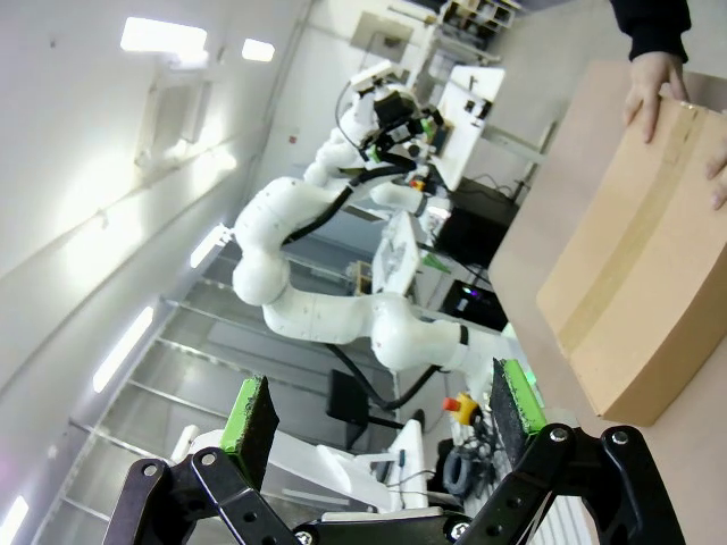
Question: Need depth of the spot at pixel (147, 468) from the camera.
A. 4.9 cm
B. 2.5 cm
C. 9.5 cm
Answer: C.

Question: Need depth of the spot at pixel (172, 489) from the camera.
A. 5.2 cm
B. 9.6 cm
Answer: B.

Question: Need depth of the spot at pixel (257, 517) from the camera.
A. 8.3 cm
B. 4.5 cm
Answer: A.

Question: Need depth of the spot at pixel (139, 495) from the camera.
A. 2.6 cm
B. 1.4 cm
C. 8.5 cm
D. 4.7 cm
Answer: C.

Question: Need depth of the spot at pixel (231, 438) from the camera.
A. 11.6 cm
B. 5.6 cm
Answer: A.

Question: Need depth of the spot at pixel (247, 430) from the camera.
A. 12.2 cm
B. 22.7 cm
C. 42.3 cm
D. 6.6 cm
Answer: A.

